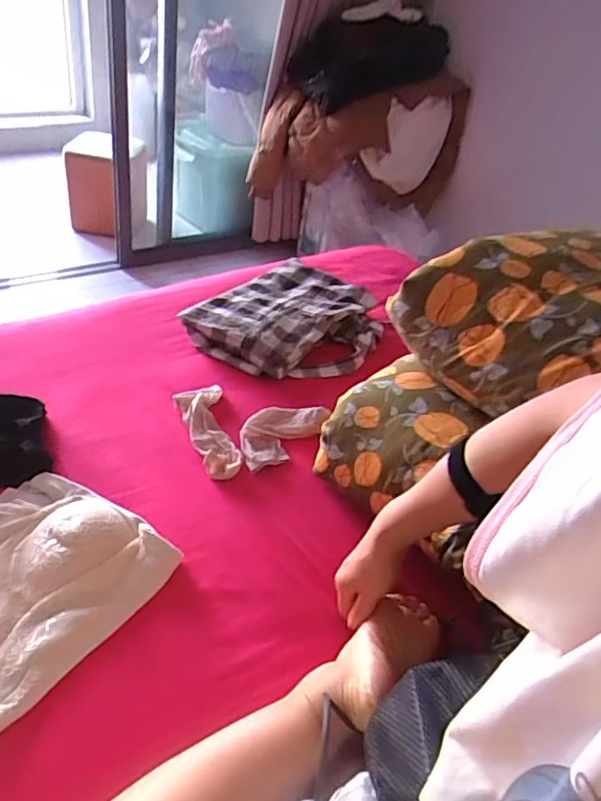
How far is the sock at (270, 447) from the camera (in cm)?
78.3
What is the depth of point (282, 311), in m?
0.949
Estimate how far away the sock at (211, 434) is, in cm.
78.7
